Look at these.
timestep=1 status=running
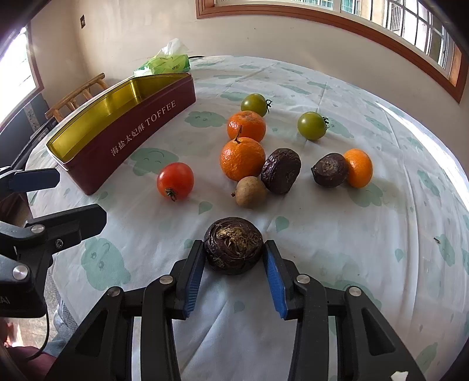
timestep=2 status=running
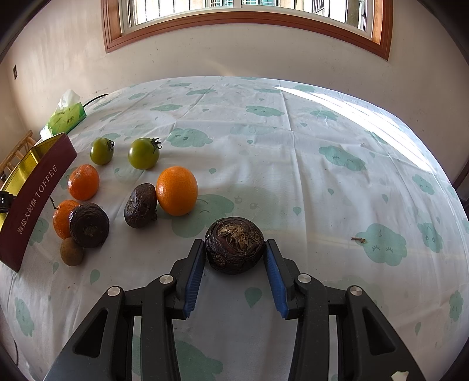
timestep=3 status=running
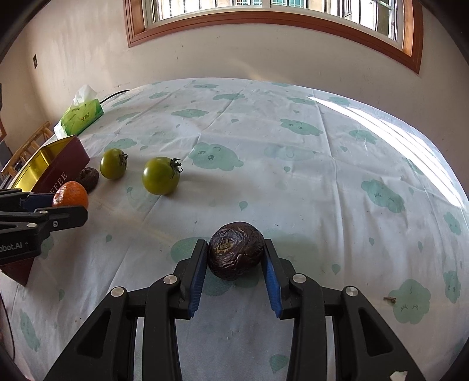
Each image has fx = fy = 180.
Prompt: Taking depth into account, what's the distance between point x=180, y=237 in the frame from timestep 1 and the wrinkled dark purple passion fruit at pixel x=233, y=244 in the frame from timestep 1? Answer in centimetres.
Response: About 5.1cm.

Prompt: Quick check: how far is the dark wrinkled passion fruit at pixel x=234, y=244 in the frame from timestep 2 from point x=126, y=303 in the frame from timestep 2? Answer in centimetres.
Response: Best guess: 6.9cm.

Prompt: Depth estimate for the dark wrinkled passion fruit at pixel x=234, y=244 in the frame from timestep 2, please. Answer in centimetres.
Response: I'd estimate 10.5cm.

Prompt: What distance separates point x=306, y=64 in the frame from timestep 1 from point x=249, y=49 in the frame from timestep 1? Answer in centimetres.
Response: Roughly 31.6cm in a straight line.

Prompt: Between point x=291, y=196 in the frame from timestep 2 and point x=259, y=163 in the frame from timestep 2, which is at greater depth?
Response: It would be point x=259, y=163 in the frame from timestep 2.

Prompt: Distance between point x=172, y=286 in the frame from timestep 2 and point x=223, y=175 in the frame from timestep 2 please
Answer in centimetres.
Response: Roughly 12.3cm.

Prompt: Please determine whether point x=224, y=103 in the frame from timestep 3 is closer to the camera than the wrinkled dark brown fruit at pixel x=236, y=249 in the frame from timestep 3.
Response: no

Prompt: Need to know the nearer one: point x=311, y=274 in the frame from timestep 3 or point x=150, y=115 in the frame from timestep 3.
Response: I'd say point x=311, y=274 in the frame from timestep 3.

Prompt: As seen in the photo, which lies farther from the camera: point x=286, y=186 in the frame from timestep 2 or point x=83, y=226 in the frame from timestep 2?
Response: Probably point x=286, y=186 in the frame from timestep 2.

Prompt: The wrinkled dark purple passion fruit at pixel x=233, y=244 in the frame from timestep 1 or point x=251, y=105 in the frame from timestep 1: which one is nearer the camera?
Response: The wrinkled dark purple passion fruit at pixel x=233, y=244 in the frame from timestep 1 is closest.

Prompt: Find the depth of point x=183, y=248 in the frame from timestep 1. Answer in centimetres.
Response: It's 12.9cm away.

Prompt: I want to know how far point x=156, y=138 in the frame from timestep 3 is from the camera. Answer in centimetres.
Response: Close to 23.6cm.

